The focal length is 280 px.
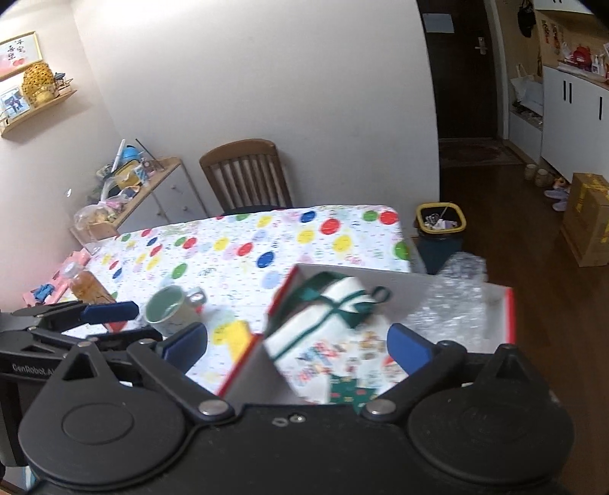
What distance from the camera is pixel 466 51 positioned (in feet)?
5.800

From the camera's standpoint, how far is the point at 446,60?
1.886 meters

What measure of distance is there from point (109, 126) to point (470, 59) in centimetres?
298.5

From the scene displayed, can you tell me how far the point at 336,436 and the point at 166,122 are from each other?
156.1 centimetres

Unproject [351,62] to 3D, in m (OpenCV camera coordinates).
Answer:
(0.215, -0.808, 0.945)

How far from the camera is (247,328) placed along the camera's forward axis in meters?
0.446

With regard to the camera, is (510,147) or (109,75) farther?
(510,147)

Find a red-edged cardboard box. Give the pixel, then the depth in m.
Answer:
(508, 315), 0.236 m

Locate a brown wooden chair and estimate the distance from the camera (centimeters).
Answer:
[246,174], 137.4 centimeters

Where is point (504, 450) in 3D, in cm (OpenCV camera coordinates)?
(4.0, 3.7, 3.4)

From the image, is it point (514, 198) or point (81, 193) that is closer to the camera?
point (81, 193)

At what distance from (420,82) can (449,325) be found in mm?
1112

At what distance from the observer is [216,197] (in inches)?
60.08

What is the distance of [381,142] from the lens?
3.827ft

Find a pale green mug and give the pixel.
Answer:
[169,310]

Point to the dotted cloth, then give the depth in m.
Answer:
(266, 244), 0.618 m

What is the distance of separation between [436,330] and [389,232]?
298 millimetres

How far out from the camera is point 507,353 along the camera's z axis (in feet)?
0.240

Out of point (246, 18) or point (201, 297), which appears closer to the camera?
point (201, 297)

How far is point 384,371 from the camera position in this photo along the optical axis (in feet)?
0.785

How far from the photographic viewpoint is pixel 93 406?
0.046m
